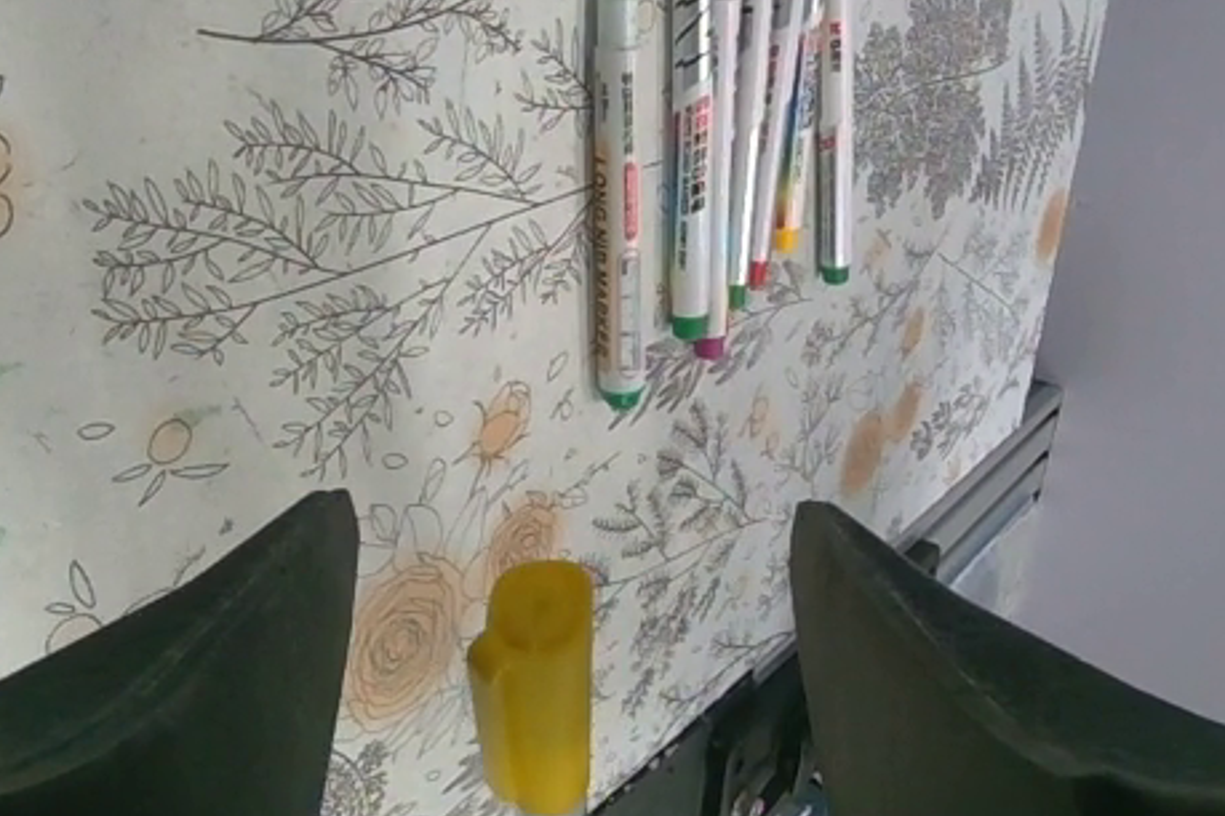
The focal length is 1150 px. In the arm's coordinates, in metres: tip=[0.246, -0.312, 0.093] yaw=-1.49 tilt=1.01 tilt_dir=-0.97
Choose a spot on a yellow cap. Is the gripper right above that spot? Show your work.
Yellow cap: at (529, 652)
Going straight down, the gripper lands at: (177, 358)
Gap right in the image ≈ -0.025 m (measured parallel to the ground, though from here the point appears right of the landing spot)
Gap up in the image ≈ 0.000 m
Image right, in the arm's axes = (cos(yaw), sin(yaw)) = (cos(-1.49), sin(-1.49)) = (0.081, -0.997)
Image up, in the arm's axes = (-sin(yaw), cos(yaw)) = (0.997, 0.081)
Move = gap right × image right + gap up × image up = -0.025 × (0.081, -0.997) + 0.000 × (0.997, 0.081) = (-0.002, 0.025) m
New position = tip + move = (0.246, -0.312) + (-0.002, 0.025) = (0.244, -0.287) m
Length of the move = √((-0.002)² + 0.025²) = 0.025 m
Lined up (within 0.02 m)? 0.025 ≥ 0.02, so no
